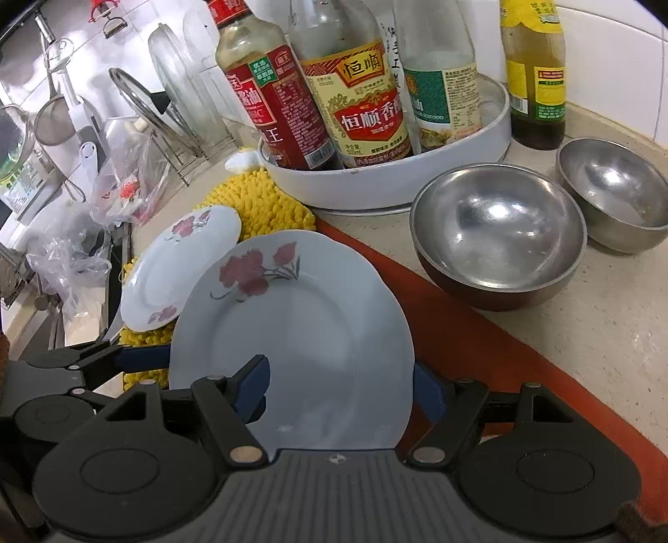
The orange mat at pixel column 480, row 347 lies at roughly 177 mm from the camera.
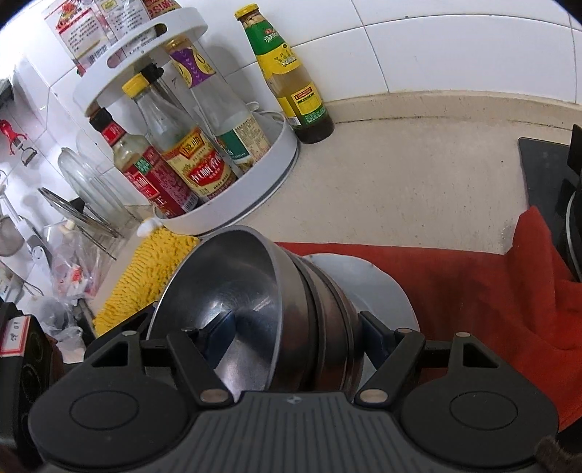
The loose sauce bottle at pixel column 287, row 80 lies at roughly 358 mm from the camera.
